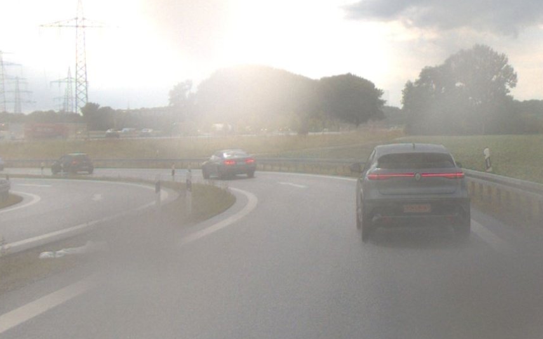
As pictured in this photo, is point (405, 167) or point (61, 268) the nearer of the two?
point (61, 268)

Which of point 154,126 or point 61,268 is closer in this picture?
point 61,268

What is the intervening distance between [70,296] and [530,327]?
185 inches

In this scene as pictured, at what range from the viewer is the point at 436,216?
15213mm

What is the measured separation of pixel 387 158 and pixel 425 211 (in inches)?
38.1

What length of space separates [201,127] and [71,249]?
9.74 metres

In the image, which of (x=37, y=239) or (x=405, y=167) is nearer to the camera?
(x=405, y=167)

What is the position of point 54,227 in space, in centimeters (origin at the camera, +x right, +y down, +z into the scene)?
(-458, 116, 2271)

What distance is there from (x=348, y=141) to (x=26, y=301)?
6180 mm

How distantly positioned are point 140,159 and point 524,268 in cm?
1458

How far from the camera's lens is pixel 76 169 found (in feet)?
251

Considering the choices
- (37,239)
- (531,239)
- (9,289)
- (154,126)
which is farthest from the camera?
(154,126)

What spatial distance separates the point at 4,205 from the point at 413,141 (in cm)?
3094

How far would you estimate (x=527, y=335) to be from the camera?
800 cm

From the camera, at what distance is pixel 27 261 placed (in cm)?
1504

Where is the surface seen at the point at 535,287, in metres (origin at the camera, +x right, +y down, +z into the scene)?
(2.75, 1.18, 10.50)

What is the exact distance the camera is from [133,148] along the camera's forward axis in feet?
83.6

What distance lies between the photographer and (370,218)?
1533 centimetres

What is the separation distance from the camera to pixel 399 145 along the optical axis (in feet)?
50.3

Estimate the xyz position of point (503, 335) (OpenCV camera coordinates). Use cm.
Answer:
(185, 128, 810)

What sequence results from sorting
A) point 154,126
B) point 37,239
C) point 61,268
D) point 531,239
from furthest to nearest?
point 154,126, point 37,239, point 531,239, point 61,268

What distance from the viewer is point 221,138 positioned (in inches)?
1002

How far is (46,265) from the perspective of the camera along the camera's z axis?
14175mm
